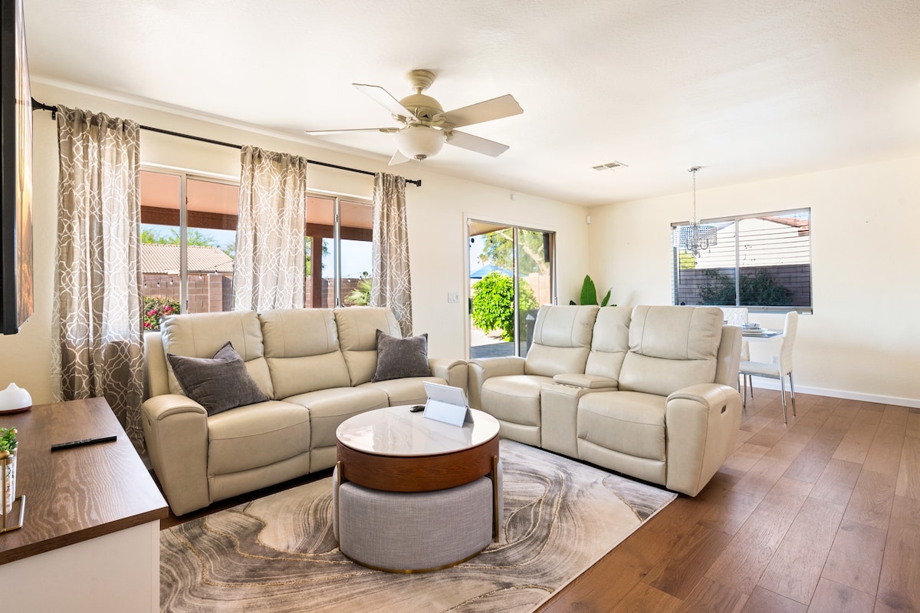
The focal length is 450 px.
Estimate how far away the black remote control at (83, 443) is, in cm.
152.8
